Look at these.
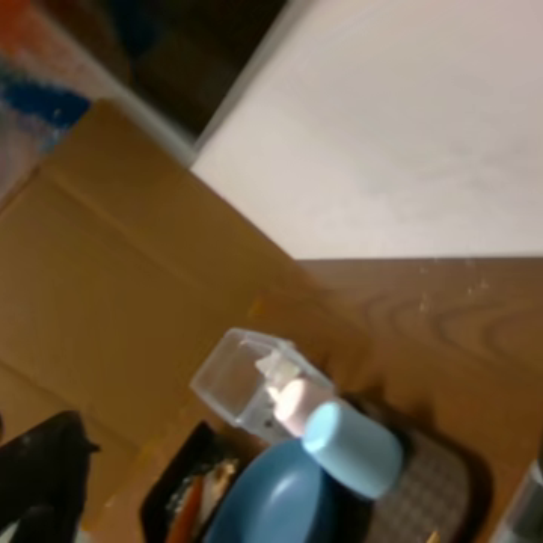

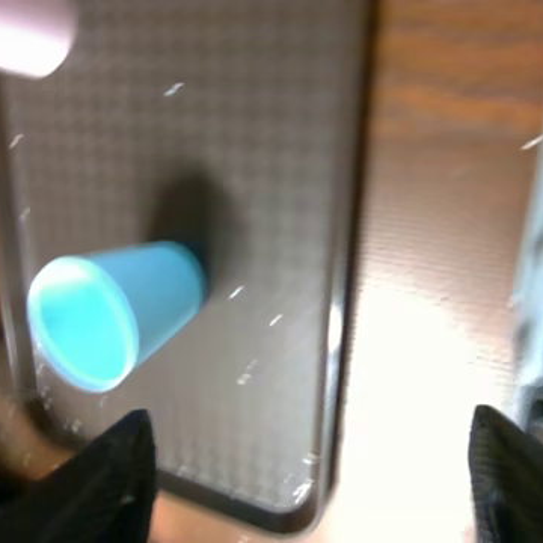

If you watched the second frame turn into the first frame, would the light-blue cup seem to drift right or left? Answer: right
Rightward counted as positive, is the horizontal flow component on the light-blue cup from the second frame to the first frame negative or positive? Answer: positive
